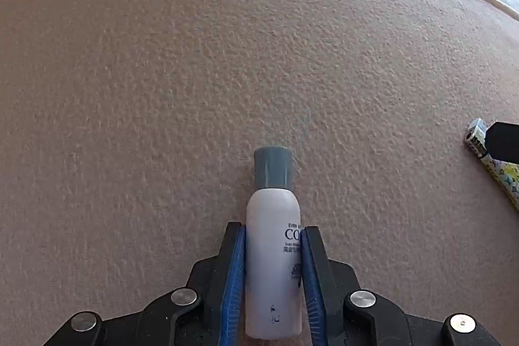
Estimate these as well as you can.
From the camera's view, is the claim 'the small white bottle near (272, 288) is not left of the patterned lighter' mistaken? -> yes
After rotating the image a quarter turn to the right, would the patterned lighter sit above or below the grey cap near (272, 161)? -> below
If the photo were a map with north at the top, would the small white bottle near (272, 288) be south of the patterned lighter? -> yes
